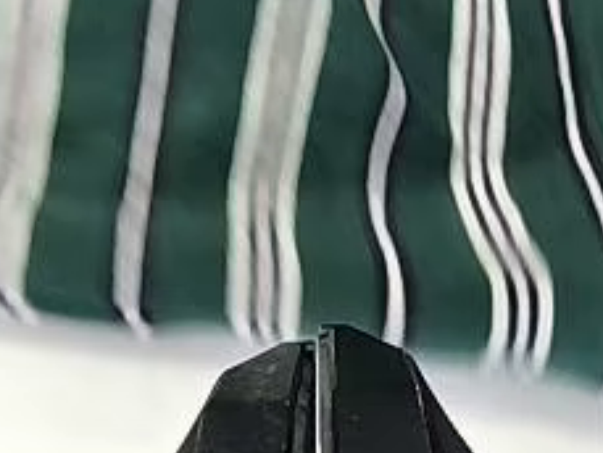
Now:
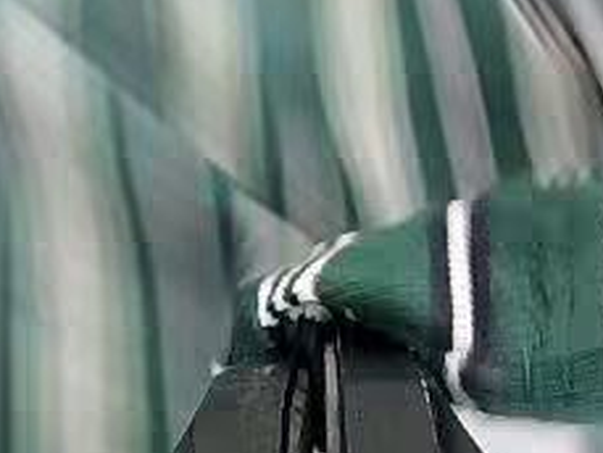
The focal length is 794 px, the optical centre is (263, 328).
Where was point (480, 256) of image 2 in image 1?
moved
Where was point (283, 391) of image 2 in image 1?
on the gripper
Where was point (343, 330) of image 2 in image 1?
on the gripper
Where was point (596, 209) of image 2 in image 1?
moved
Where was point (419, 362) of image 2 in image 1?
on the gripper
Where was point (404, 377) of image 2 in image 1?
on the gripper
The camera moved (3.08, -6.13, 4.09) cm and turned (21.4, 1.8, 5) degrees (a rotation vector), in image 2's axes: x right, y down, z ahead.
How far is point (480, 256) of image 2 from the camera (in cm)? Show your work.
In image 1: it moved, so can't triangulate
Depth ≈ 8.4 cm
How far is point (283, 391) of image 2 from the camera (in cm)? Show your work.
In image 1: it moves with the camera, so can't triangulate
Depth ≈ 7.8 cm
